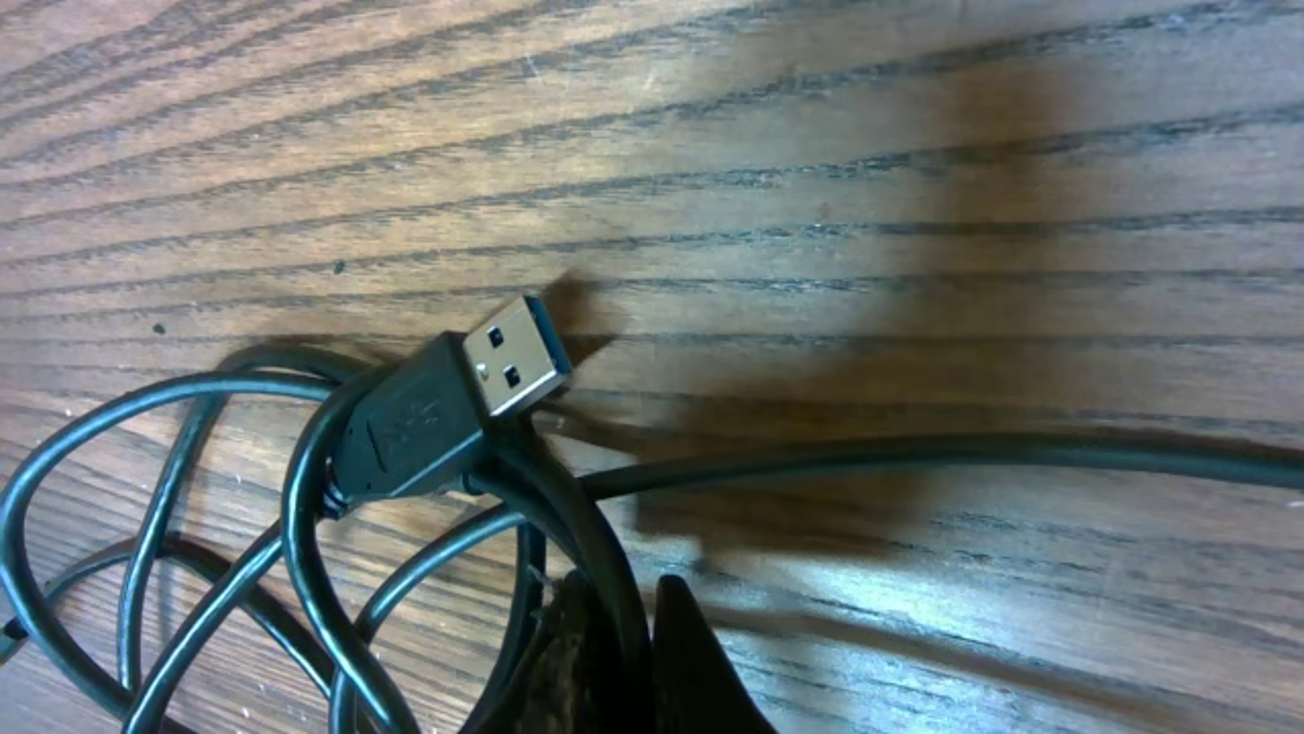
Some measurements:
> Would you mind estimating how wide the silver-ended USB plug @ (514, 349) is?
1.2 centimetres
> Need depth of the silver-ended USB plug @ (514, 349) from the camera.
8.6 centimetres
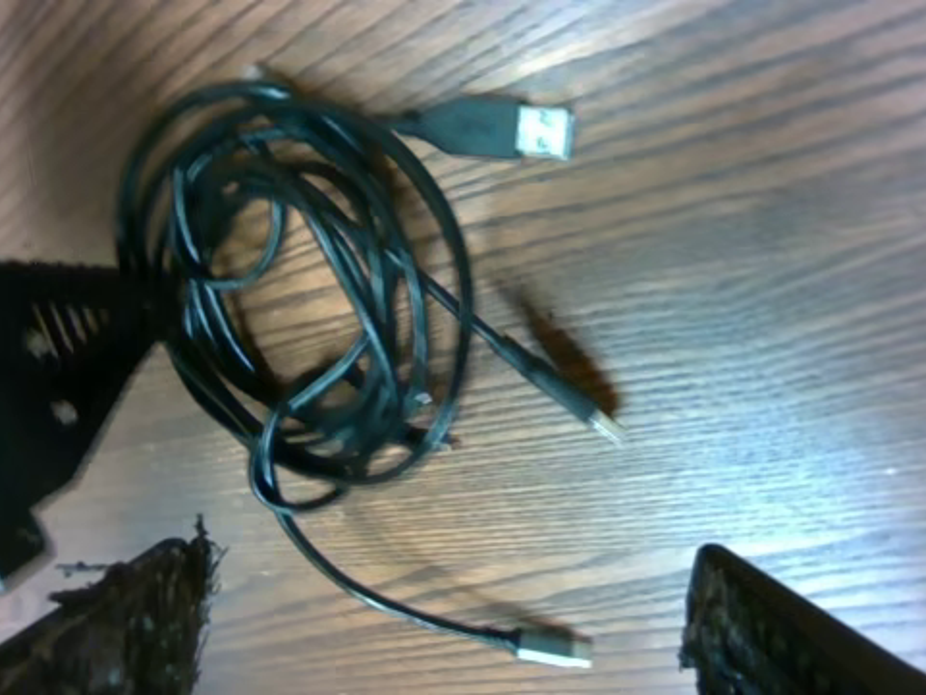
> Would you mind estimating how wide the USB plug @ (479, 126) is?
1.5 centimetres
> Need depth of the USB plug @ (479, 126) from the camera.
17.3 centimetres
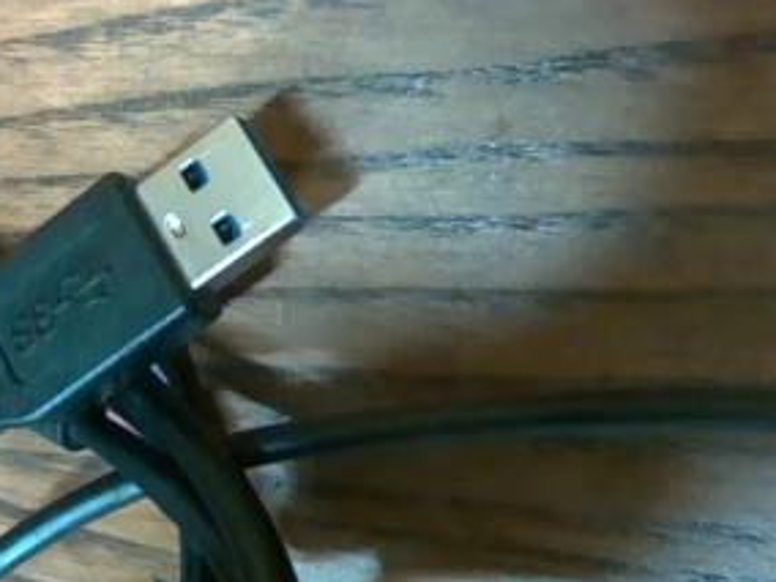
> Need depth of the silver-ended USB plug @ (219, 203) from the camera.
8.4 centimetres
